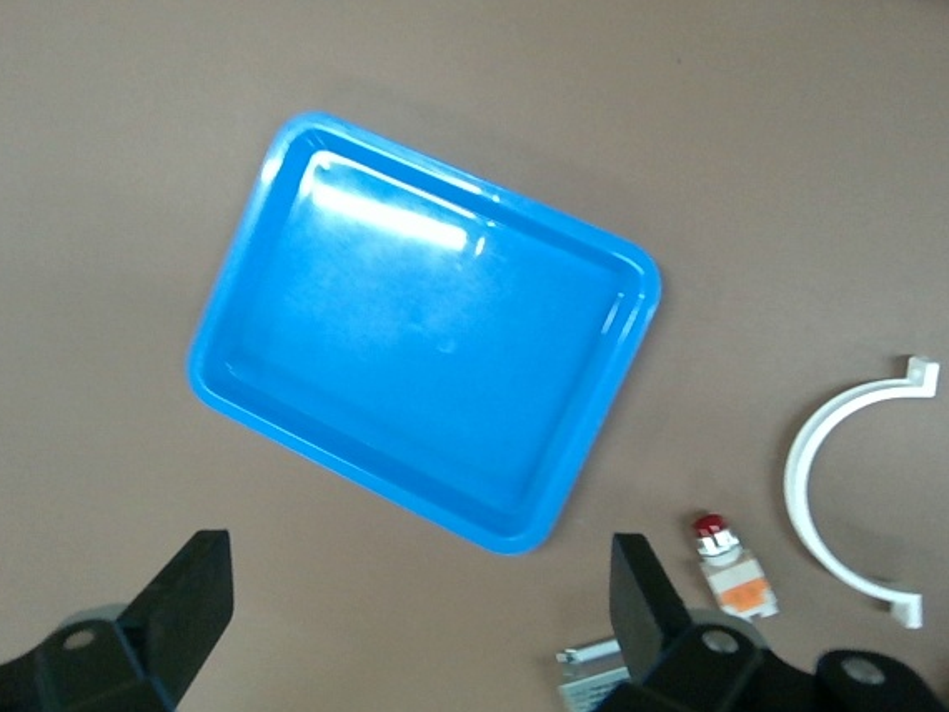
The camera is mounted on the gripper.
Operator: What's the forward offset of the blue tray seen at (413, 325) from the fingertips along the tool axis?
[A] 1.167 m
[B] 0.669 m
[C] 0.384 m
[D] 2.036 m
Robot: C
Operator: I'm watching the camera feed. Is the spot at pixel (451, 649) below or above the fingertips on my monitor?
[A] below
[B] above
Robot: A
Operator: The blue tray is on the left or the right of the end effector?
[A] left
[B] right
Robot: A
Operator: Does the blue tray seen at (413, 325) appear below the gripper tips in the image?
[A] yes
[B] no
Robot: B
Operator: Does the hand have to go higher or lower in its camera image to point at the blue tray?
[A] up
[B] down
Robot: A
